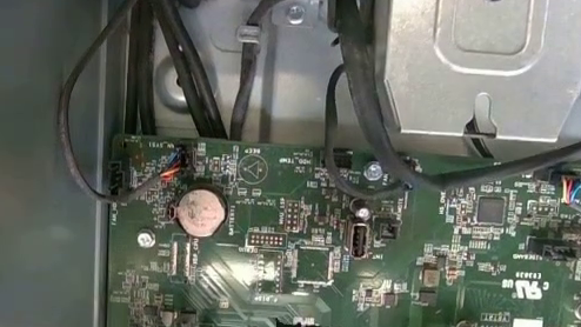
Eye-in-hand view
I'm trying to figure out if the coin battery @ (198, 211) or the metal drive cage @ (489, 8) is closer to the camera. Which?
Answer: metal drive cage
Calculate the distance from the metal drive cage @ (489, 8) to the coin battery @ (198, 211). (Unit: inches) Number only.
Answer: 5.2
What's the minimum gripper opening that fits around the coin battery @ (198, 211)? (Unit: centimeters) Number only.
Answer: 2.1
